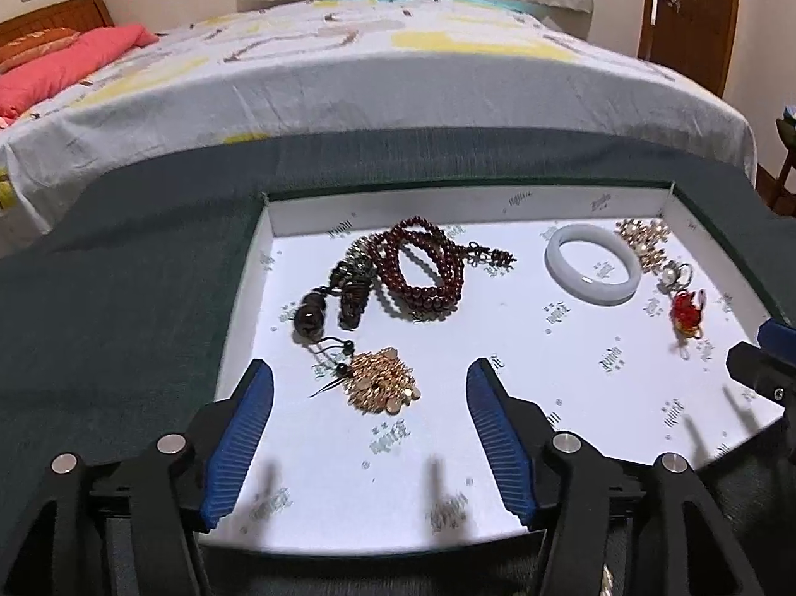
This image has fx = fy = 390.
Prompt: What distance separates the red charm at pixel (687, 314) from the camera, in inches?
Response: About 7.1 inches.

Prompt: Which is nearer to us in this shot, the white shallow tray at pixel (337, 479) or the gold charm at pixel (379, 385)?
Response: The white shallow tray sits closer.

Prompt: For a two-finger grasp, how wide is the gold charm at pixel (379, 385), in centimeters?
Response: I'd put it at 3.2 centimeters.

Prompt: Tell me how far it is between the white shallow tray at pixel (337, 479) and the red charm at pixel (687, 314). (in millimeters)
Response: That's roughly 221 millimeters.

